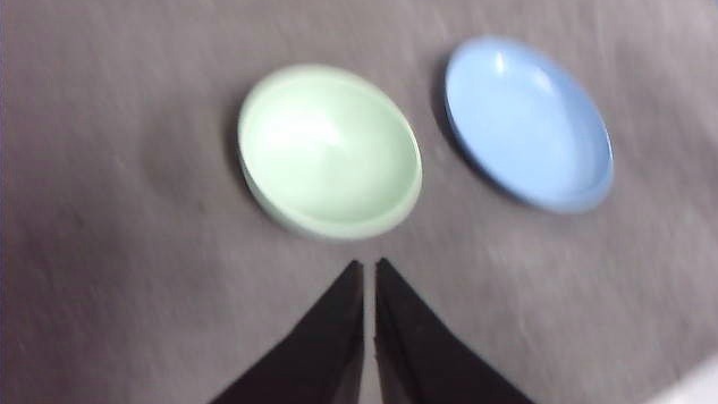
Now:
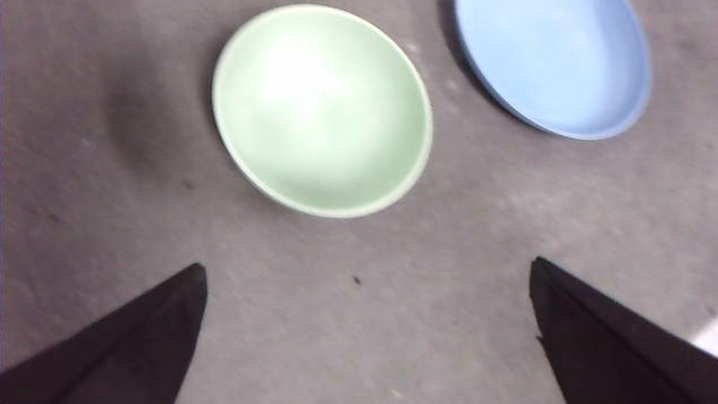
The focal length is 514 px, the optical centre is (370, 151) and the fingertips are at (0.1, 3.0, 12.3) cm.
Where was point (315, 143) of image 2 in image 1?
[320, 179]
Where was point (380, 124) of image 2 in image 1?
[377, 172]
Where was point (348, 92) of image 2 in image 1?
[351, 146]
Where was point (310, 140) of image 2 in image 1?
[315, 179]
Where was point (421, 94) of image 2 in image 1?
[414, 148]
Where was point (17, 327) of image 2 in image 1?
[28, 309]
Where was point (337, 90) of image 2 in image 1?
[342, 143]
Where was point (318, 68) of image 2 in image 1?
[327, 125]
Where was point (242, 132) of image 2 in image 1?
[259, 162]
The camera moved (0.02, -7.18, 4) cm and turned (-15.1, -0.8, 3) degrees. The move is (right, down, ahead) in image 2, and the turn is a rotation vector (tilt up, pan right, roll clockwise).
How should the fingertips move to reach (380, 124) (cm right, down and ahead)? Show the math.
Match in image 1: (377, 172)
Lens distortion: small
Corrected for the turn = (377, 172) rotated by (15.1, 0.8, -3) degrees = (382, 34)
Shift in y = 34 − 124 = -90 px
Pixels from centre = 34 − 151 = -117 px
Depth = (focal length × move down − pixels from centre × move ahead) ÷ shift = (514 × (-7.18) − (-117) × 4) ÷ (-90) = (-3690.52 − (-468)) ÷ (-90) = -3222.52 ÷ (-90) = 35.8 cm
Right of the camera = (x − centre x) × depth ÷ focal length = (380 − 370) × 35.8 ÷ 514 = 0.7 cm
Down from the camera = (y − centre y) × depth ÷ focal length = (124 − 151) × 35.8 ÷ 514 = -1.9 cm
From the fingertips = (right, down, depth) − fingertips = (0.7, -1.9, 35.8) − (0.1, 3.0, 12.3) = (0.6, -4.9, 23.5) cm
Would the fingertips close on that exact spot? no
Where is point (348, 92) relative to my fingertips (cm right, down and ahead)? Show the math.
Match in image 1: (351, 146)
Lens distortion: small
Corrected for the turn = (351, 146) rotated by (15.1, 0.8, -3) degrees = (354, 8)
Shift in y = 8 − 92 = -84 px
Pixels from centre = 8 − 151 = -143 px
Depth = (focal length × move down − pixels from centre × move ahead) ÷ shift = (514 × (-7.18) − (-143) × 4) ÷ (-84) = (-3690.52 − (-572)) ÷ (-84) = -3118.52 ÷ (-84) = 37.1 cm
Right of the camera = (x − centre x) × depth ÷ focal length = (348 − 370) × 37.1 ÷ 514 = -1.6 cm
Down from the camera = (y − centre y) × depth ÷ focal length = (92 − 151) × 37.1 ÷ 514 = -4.3 cm
From the fingertips = (right, down, depth) − fingertips = (-1.6, -4.3, 37.1) − (0.1, 3.0, 12.3) = (-1.7, -7.3, 24.8) cm
Would the fingertips close on that exact spot? no
